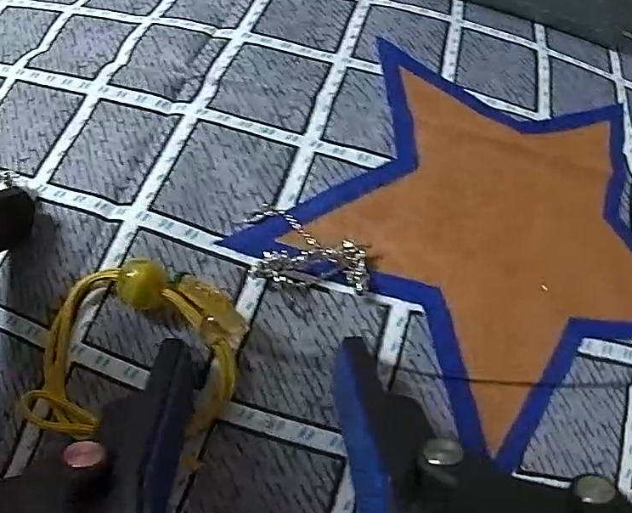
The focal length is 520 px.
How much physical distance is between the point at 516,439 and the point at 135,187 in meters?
0.13

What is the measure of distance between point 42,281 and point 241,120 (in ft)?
0.27

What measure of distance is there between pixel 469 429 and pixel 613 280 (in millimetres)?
70

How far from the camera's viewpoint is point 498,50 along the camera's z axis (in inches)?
7.58

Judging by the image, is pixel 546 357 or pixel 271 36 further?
pixel 271 36

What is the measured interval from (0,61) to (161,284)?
0.426ft

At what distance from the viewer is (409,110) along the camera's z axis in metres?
0.17

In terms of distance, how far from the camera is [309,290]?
141 millimetres

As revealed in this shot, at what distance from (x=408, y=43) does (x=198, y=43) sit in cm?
8.1

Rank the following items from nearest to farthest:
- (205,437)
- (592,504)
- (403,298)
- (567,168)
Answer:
(592,504) → (205,437) → (403,298) → (567,168)

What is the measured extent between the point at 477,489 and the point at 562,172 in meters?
0.13

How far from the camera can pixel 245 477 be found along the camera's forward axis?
0.384ft

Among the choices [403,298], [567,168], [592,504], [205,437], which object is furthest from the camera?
[567,168]

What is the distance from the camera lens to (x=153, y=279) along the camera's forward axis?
126 mm

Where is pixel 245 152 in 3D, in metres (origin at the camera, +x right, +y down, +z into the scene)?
(-0.021, -0.032, 0.158)

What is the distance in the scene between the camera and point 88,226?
0.469ft

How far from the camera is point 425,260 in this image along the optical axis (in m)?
0.15

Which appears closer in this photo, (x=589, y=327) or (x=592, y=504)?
(x=592, y=504)

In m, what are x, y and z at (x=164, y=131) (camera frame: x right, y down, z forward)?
(-0.049, -0.040, 0.161)

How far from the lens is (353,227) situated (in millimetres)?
150

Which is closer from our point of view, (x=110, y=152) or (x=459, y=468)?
(x=459, y=468)

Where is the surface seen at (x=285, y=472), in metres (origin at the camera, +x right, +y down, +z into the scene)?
(-0.006, 0.052, 0.119)

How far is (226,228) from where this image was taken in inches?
5.79
